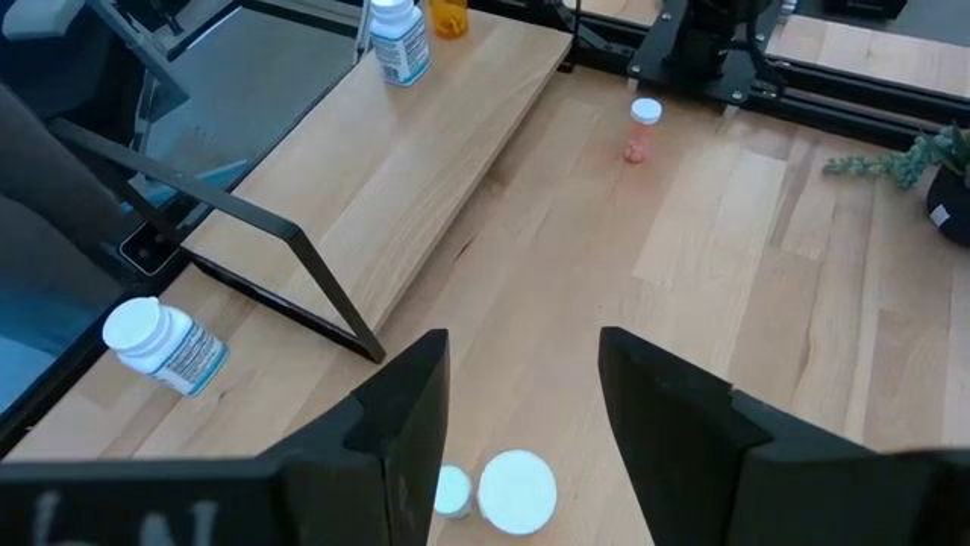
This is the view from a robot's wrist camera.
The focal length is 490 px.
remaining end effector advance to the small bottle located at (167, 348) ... 21.1 cm.
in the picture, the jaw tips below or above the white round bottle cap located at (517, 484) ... Above.
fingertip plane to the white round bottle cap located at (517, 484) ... 12.6 cm.
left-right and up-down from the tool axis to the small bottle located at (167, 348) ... Left: 23.8 cm and down: 12.0 cm.
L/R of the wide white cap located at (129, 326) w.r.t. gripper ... Left.
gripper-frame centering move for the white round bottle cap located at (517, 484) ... Right: 0.9 cm and down: 16.1 cm.
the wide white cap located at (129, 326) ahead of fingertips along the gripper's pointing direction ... 20.5 cm.
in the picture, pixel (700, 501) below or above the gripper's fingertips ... Below.
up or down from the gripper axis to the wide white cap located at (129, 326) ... Down.
